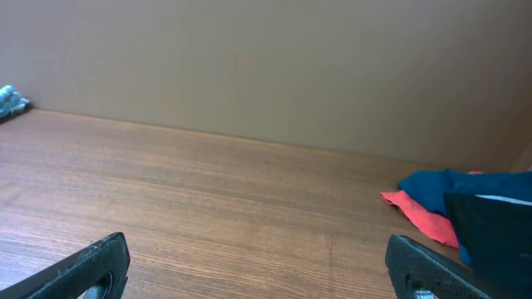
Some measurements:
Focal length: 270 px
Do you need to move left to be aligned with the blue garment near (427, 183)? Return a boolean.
False

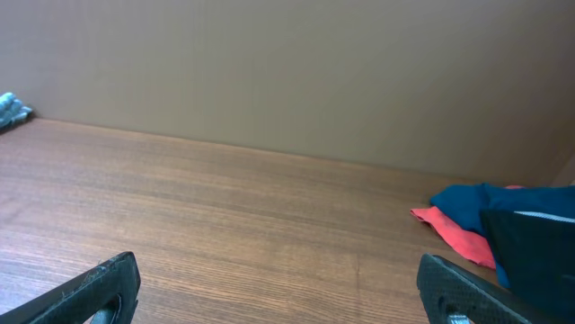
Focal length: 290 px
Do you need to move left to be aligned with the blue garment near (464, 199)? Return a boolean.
False

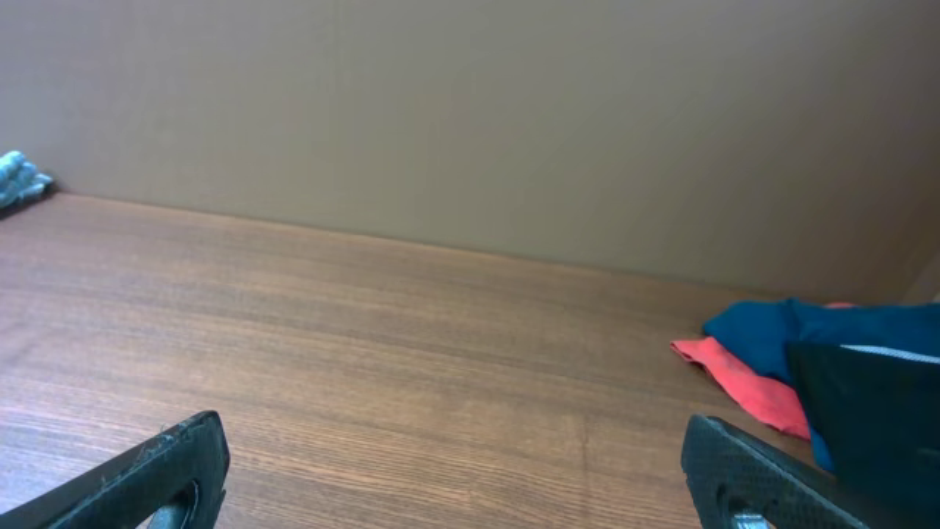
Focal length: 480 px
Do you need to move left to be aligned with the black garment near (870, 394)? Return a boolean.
False

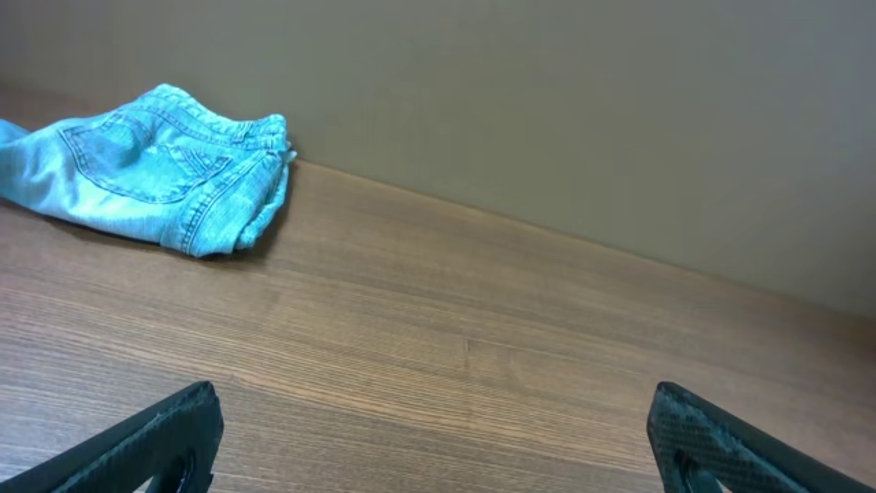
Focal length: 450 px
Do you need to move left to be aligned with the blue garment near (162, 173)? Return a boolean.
True

